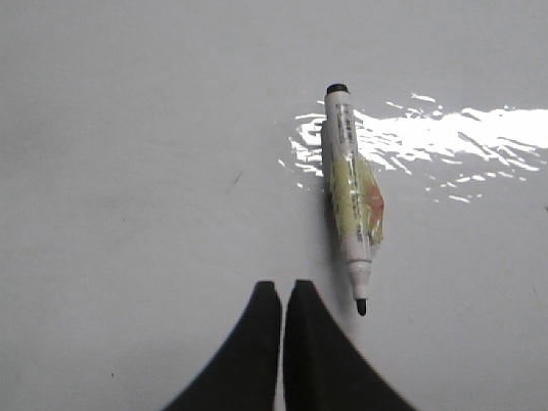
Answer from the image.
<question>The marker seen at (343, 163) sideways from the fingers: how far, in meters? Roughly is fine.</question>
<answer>0.03 meters to the right</answer>
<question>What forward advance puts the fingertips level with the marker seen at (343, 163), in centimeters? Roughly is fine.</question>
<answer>16 centimeters</answer>
